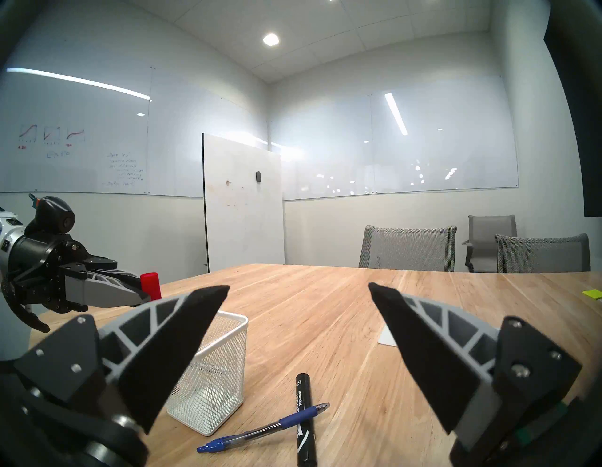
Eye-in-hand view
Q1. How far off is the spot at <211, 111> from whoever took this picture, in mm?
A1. roughly 2444 millimetres

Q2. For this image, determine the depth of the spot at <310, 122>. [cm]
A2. roughly 302.1 centimetres

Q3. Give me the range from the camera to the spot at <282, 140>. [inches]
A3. roughly 128.4 inches

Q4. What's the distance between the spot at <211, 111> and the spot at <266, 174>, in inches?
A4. roughly 37.2 inches

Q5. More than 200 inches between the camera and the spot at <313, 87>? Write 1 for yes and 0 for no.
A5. 0

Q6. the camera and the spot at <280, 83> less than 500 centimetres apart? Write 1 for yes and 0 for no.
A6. 1

